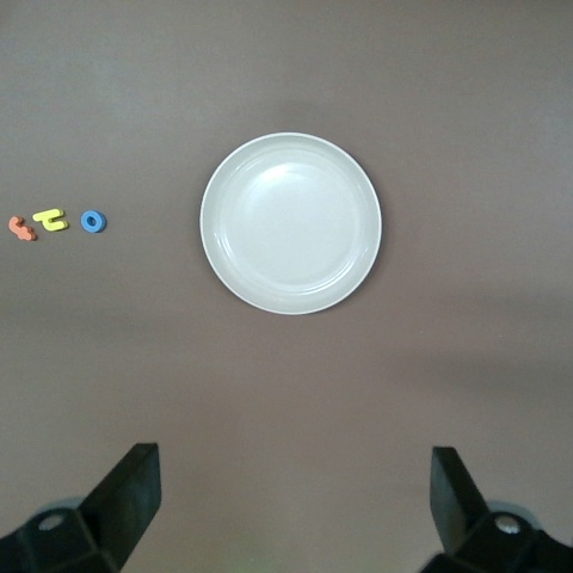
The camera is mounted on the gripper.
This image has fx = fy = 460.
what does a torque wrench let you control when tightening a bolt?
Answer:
The torque applied to it
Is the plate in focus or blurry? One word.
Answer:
Focused
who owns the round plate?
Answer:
Can't tell who owns it from a photo.
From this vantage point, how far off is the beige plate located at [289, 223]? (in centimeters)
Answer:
About 52.3 centimeters.
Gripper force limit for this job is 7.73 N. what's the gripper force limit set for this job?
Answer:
7.73 N
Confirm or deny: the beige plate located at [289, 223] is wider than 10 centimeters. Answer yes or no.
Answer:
Yes.
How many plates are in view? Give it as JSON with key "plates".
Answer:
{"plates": 1}
